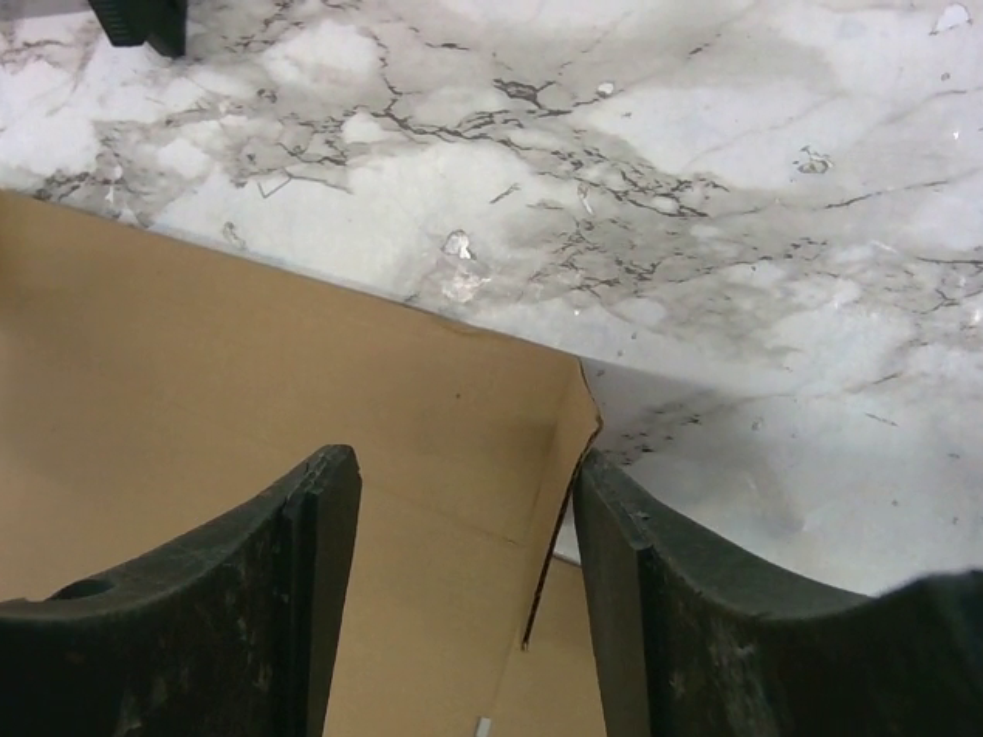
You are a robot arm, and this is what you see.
Looking at the image, how far left or right of the fingertips is the cardboard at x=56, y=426? Tell me briefly.
16.8 centimeters to the left, roughly.
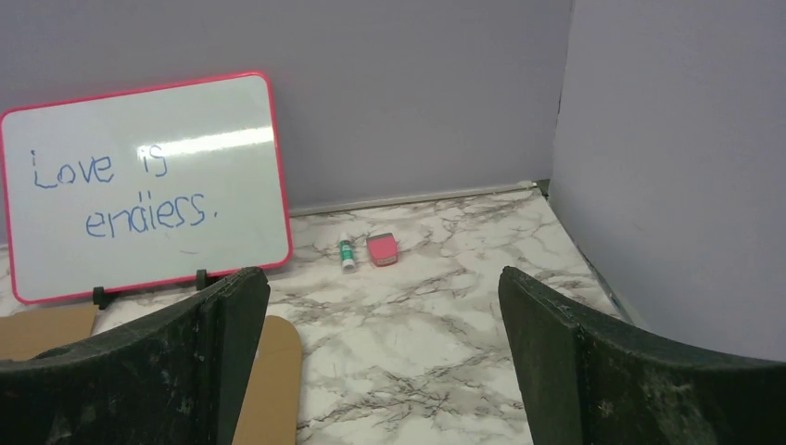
Looking at the image, how far left or right of the fingertips is the cardboard at x=269, y=413? Tell me briefly.
13.3 centimeters to the left, roughly.
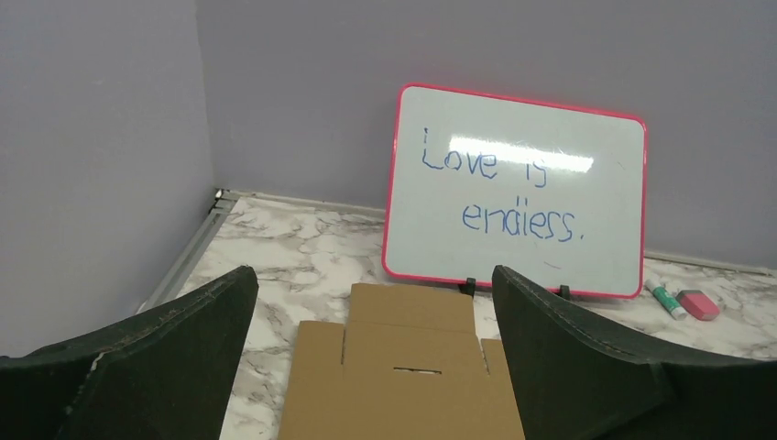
Looking at the image, how far left or right of the fingertips is the cardboard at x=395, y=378? Tell me briefly.
1.2 centimeters to the right, roughly.
